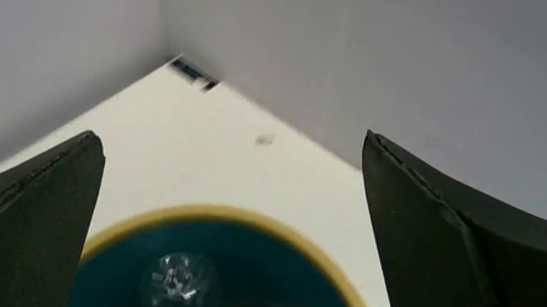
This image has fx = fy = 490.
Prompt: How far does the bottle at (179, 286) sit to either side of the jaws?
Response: About 2.1 in to the left, I think.

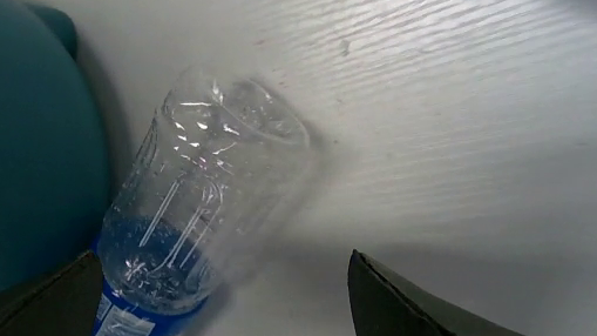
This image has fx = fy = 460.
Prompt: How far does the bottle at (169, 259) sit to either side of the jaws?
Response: About 1.1 in to the left, I think.

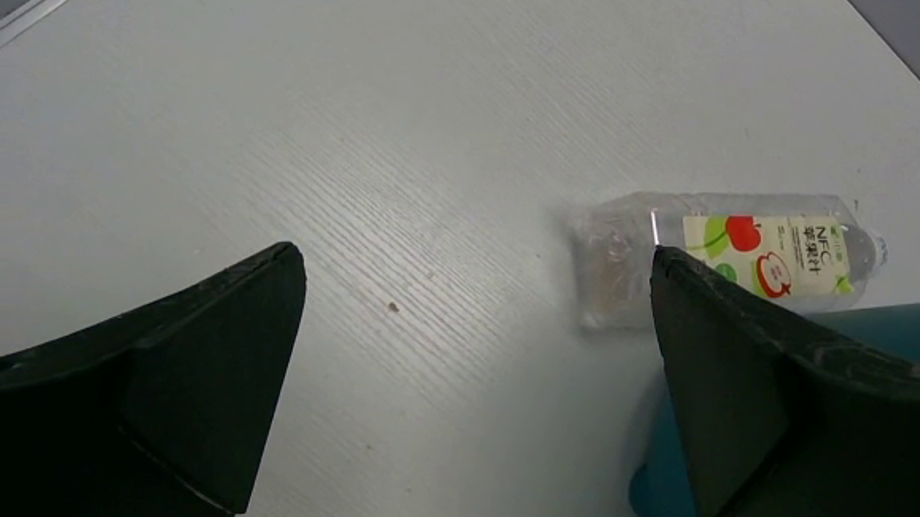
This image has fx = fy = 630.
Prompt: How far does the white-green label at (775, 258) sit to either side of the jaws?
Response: About 6.9 in to the right, I think.

